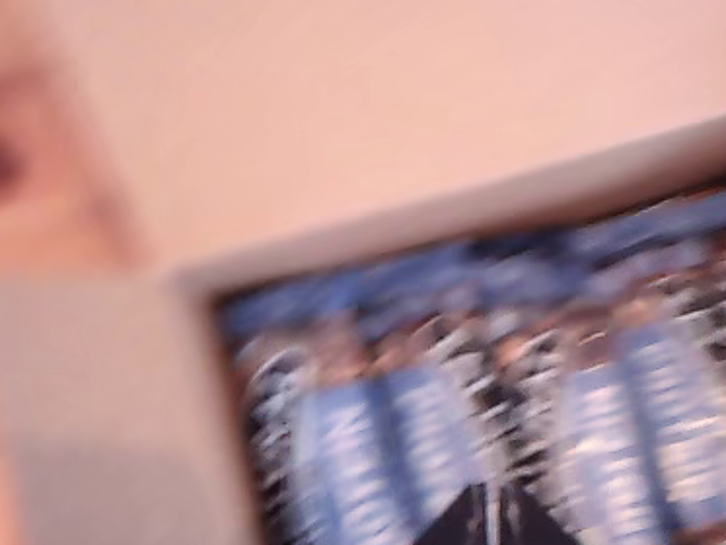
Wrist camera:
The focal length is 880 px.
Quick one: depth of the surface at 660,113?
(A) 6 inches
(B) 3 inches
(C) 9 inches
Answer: C
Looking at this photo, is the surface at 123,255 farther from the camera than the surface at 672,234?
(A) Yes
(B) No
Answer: A
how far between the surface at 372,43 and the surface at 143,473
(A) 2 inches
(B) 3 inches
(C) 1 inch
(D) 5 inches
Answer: D
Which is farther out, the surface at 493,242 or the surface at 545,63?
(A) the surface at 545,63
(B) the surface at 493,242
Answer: B
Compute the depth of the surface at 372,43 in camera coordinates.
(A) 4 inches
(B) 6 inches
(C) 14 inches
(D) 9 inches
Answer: D
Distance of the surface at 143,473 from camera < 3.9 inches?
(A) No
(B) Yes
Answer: A
